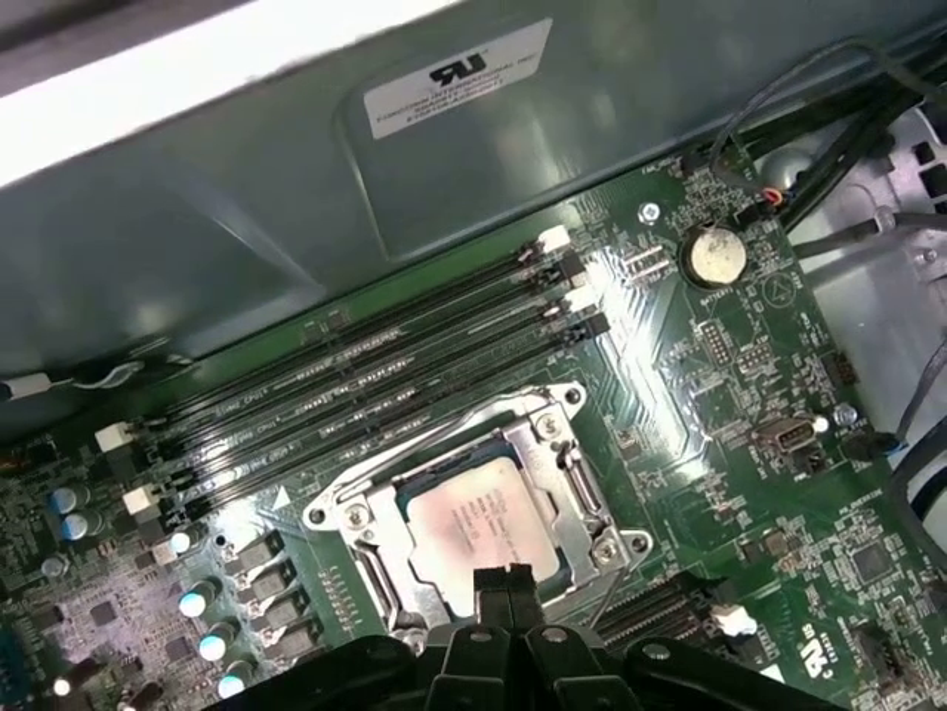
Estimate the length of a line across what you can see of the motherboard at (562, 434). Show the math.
Actual size ≈ 28.0 cm
Edges: (45, 434), (864, 434)
Size in the image = 864 - 45 = 819 px
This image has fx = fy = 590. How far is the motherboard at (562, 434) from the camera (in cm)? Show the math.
Distance from the camera = focal length × actual size / size in the image = 590 × 28.0 / 819 = 20.2 cm
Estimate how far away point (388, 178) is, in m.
0.118
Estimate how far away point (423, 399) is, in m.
0.197
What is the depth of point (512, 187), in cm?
16.7
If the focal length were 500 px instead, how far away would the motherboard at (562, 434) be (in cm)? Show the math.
Distance from the camera = focal length × actual size / size in the image = 500 × 28.0 / 819 = 17.1 cm
